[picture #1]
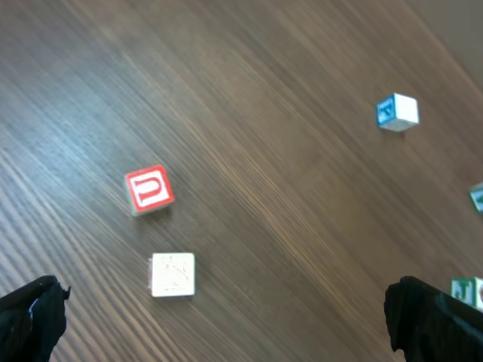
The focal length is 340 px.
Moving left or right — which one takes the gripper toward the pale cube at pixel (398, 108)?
Right
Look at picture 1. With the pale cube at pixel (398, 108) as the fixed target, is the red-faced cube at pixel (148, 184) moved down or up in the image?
Up
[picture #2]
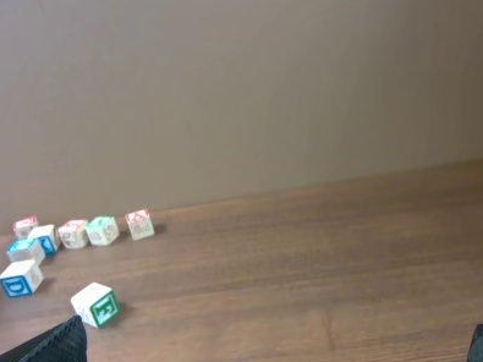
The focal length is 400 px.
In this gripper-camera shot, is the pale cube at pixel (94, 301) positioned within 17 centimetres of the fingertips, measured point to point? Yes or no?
No
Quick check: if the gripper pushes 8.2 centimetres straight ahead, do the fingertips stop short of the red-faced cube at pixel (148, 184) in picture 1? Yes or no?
Yes
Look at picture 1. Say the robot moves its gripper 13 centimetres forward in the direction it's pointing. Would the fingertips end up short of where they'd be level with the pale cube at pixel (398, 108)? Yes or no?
Yes
